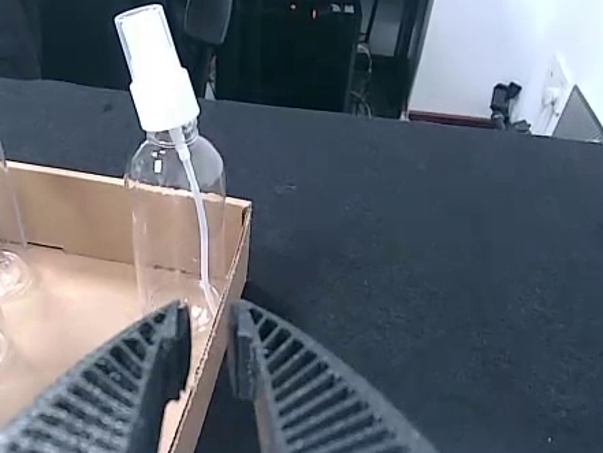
Could you estimate how far the surface at (399, 307) is from the camera? Answer in a sentence.
It's about 13.5 inches away.

please estimate depth for the surface at (15, 241)
Tell me briefly.
12.7 inches.

Which sits in front relative to the camera, the surface at (41, 125) or the surface at (510, 342)? Answer in a sentence.
The surface at (510, 342) is closer.

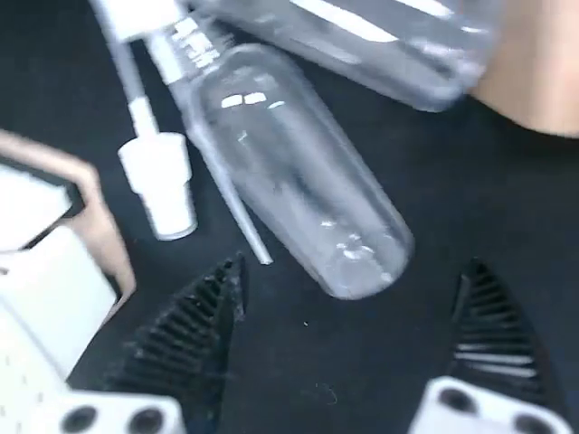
Could you estimate how far the surface at (440, 43) is from the camera? Answer in a sentence.
It's about 4.8 inches away.

please estimate depth for the surface at (122, 386)
Tell me briefly.
3.3 inches.

Which sits in front relative to the camera, the surface at (32, 88) or the surface at (251, 280)? Answer in a sentence.
The surface at (32, 88) is closer.

